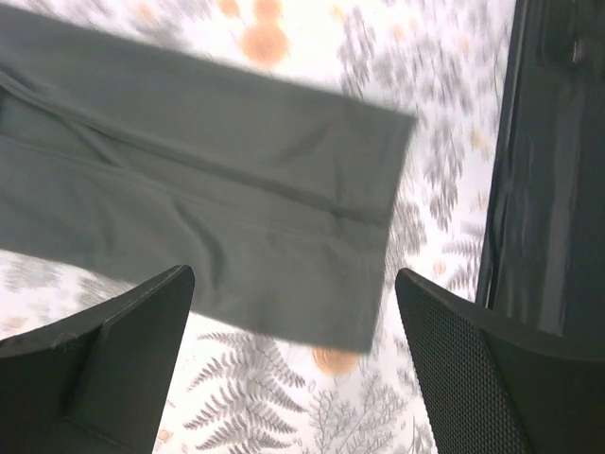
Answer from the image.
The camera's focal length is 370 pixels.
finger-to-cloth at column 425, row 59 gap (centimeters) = 31
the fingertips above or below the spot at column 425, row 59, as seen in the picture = below
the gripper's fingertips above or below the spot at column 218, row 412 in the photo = above
